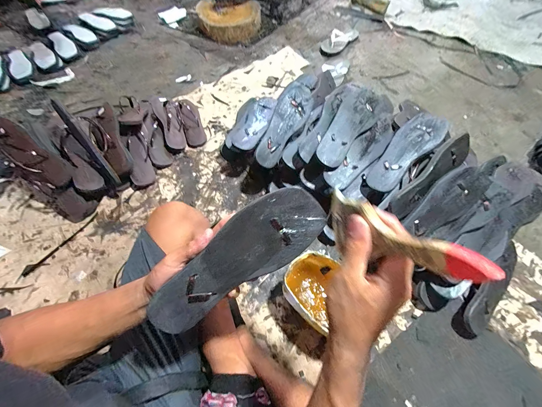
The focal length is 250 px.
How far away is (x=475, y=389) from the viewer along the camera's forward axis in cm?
49.1

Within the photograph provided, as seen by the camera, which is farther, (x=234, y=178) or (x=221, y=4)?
(x=221, y=4)

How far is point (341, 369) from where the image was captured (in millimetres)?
236

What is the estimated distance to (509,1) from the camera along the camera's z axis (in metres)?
1.272

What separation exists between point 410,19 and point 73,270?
1.766 m

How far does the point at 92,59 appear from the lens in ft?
3.914

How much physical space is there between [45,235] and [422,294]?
39.80 inches

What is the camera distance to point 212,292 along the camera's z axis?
1.025ft

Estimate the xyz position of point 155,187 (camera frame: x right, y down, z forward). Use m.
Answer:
(-0.357, -0.049, 0.768)

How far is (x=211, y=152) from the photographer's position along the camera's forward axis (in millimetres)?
851

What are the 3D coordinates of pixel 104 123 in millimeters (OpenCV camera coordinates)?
(-520, -248, 775)

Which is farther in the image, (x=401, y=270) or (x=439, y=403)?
(x=439, y=403)

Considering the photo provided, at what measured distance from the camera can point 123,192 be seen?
76.5cm

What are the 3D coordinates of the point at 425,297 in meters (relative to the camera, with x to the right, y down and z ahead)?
(0.356, 0.216, 0.569)

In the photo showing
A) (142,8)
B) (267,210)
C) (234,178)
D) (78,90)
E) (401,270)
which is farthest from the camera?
(142,8)

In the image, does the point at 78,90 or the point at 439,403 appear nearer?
the point at 439,403

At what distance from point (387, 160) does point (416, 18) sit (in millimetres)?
1190

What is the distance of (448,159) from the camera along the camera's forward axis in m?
0.541

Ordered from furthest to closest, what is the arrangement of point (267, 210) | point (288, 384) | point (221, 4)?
1. point (221, 4)
2. point (288, 384)
3. point (267, 210)

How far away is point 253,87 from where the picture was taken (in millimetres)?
1027

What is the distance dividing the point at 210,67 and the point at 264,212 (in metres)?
1.038

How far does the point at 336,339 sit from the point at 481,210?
0.519 meters

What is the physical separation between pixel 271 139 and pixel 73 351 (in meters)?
0.558
